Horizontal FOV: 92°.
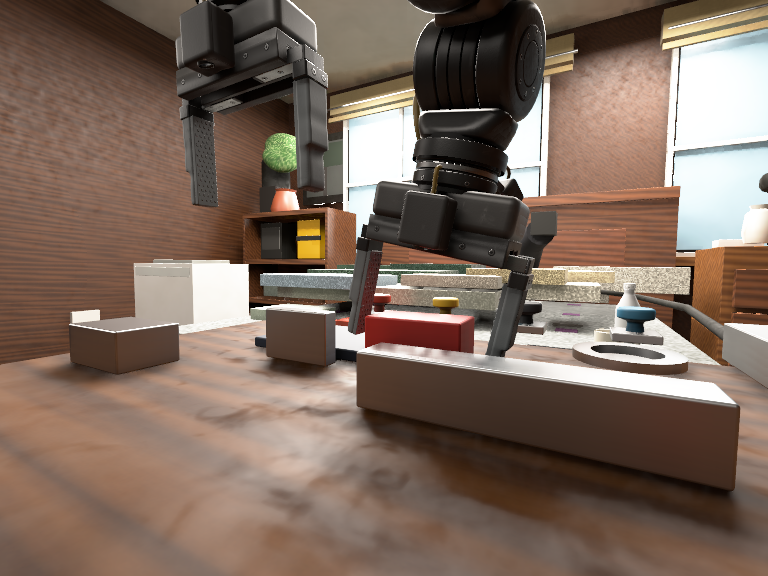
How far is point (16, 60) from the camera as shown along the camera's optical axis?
2.198 metres

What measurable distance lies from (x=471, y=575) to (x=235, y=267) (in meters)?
2.199

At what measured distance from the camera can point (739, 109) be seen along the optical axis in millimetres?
2352

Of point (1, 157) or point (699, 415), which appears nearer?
point (699, 415)

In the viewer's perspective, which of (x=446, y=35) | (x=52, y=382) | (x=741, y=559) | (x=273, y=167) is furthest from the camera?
(x=273, y=167)

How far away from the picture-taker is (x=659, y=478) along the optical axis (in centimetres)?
17.8

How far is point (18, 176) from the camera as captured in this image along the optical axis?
2224mm

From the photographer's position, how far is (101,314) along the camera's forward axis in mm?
2634

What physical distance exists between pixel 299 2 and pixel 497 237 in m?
3.094

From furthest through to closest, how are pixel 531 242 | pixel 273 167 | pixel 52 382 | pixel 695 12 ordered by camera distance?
pixel 273 167, pixel 695 12, pixel 531 242, pixel 52 382

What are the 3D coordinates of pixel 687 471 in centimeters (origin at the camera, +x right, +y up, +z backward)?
(14.0, -8.5, -17.1)

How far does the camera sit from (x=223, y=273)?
2.056m

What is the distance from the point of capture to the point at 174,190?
10.055ft

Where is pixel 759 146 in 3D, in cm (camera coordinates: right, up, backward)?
(235.4, 88.7, -231.7)

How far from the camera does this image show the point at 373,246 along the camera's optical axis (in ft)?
1.039

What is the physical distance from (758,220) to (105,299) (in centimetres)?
389.0

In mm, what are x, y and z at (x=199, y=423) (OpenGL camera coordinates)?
(-118, -86, -235)

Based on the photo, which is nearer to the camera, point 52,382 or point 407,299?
point 52,382

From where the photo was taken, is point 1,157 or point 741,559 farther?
point 1,157

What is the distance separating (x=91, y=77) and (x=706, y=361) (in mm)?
3642

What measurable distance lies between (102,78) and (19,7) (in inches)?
18.90

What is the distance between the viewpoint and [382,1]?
8.344 feet

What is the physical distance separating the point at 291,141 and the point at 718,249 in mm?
3075
